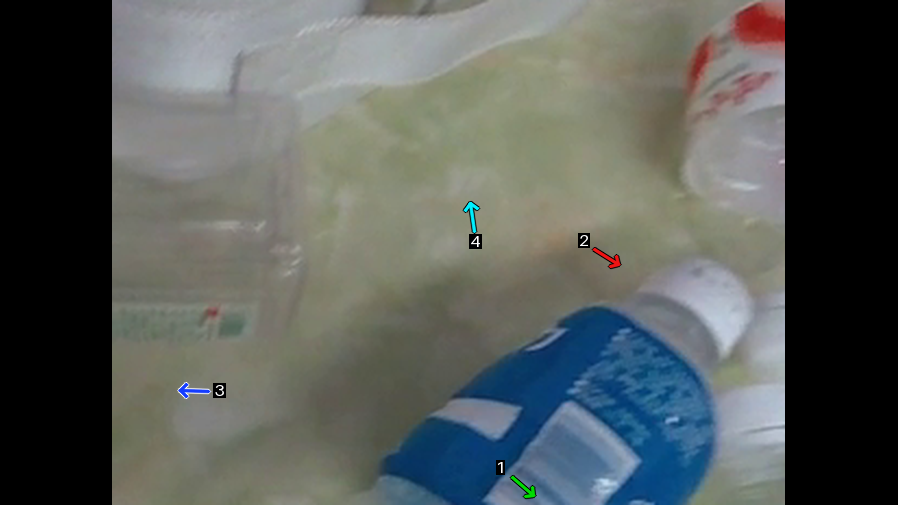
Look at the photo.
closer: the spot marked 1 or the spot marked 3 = The spot marked 1.
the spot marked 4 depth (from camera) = 29.3 cm.
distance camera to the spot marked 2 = 30.0 cm.
